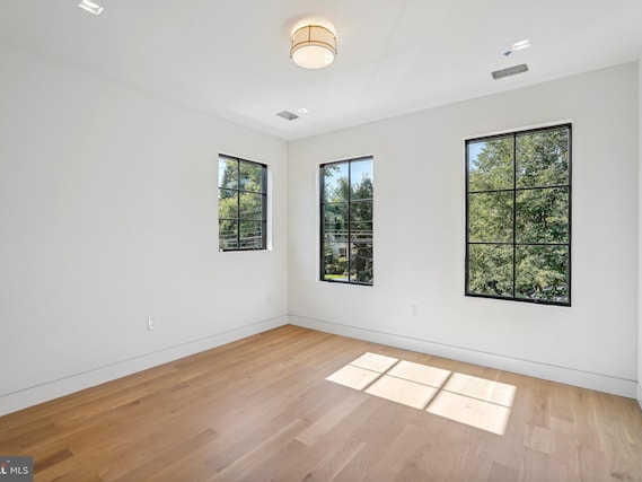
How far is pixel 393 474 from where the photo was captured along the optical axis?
6.15 ft

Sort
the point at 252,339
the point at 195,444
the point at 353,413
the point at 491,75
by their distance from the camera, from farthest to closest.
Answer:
the point at 252,339, the point at 491,75, the point at 353,413, the point at 195,444

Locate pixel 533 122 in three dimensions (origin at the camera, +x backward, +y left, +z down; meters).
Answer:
(-3.17, -1.98, -1.10)

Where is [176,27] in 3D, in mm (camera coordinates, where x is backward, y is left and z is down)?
(-2307, 999, -1471)

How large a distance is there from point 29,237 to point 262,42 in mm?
2333

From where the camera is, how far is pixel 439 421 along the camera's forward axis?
7.96 ft

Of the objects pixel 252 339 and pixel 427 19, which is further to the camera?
pixel 252 339

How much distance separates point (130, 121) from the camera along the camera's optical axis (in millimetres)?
3204

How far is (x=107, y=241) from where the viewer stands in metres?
3.04

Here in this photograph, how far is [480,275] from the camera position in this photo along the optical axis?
11.7 ft

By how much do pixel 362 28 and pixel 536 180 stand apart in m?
2.20

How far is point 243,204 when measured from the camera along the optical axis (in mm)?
4445

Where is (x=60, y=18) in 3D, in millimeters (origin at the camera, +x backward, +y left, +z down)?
(-2196, 1723, -1467)

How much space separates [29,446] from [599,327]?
4.29m

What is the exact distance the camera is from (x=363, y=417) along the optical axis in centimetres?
248

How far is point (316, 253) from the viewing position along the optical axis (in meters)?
4.79

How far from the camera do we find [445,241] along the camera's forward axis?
144 inches

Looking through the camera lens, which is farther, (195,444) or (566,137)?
(566,137)

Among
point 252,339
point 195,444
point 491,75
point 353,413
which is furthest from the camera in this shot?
point 252,339

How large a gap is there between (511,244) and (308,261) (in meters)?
2.56

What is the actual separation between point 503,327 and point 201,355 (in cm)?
319

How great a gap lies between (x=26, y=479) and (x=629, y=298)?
14.1 feet

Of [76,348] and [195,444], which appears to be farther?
[76,348]
